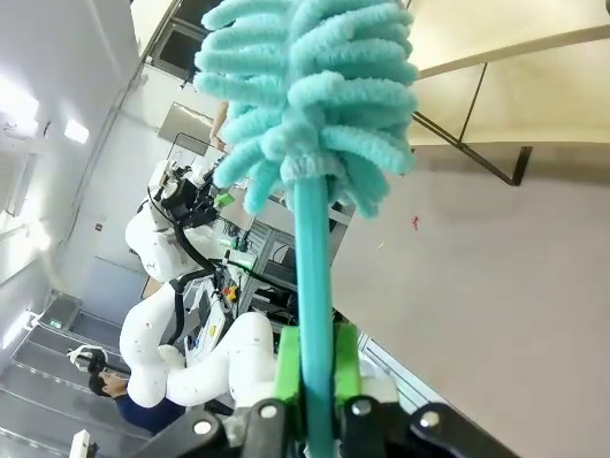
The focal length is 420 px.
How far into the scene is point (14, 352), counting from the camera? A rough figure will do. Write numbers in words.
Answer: four hundred two centimetres
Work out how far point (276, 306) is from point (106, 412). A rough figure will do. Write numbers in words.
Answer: two hundred seventy-one centimetres
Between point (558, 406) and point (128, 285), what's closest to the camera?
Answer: point (558, 406)
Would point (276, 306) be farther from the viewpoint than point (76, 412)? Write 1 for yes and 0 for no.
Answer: 0
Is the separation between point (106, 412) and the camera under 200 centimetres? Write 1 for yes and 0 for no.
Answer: 0
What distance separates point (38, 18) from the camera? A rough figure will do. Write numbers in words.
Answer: two hundred thirty-two centimetres
